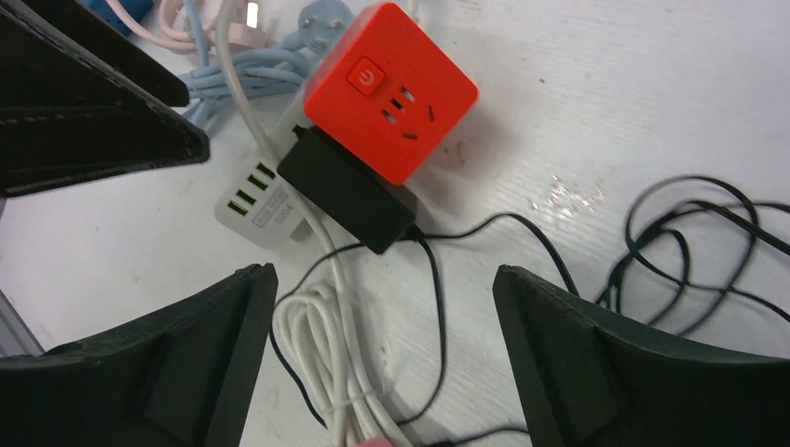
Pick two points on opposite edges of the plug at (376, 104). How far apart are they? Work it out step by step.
True span ≈ 5.8 cm
Endpoints: (342, 144), (432, 41)
Apparent span = √((432 − 342)² + (144 − 41)²) = 137 px
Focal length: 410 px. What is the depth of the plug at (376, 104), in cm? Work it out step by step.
Depth = focal length × true span ÷ apparent span = 410 × 5.8 ÷ 137 = 17.4 cm
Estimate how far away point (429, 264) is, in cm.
24.1
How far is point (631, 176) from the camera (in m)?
0.20
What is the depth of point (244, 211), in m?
0.26
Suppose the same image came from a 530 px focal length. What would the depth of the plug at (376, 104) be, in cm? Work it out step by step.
Depth = focal length × true span ÷ apparent span = 530 × 5.8 ÷ 137 = 22.4 cm
